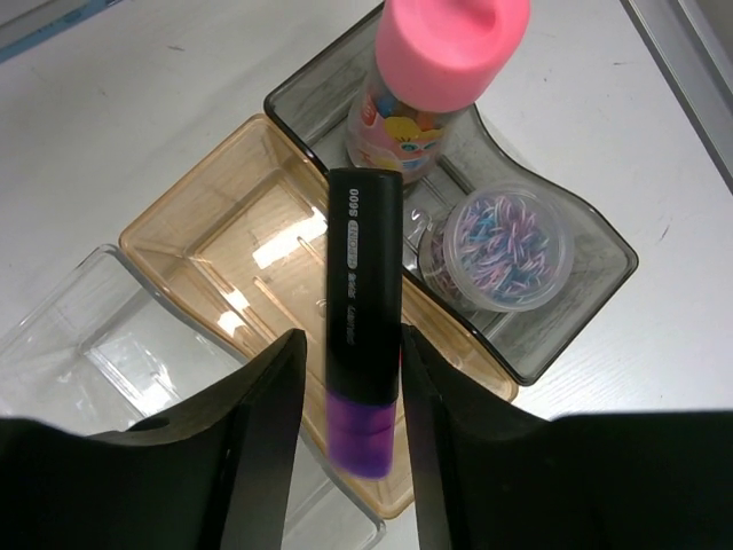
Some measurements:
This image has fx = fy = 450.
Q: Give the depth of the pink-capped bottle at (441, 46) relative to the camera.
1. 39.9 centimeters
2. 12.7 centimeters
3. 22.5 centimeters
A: 2
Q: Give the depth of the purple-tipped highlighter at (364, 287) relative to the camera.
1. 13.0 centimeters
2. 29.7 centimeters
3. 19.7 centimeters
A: 1
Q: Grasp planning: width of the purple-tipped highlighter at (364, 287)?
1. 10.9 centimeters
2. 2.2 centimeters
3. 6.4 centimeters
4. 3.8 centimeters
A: 2
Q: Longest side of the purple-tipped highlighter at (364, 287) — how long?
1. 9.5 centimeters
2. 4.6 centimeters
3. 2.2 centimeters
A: 1
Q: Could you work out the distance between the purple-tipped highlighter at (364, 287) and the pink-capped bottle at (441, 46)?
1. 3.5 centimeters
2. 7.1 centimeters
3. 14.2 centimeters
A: 2
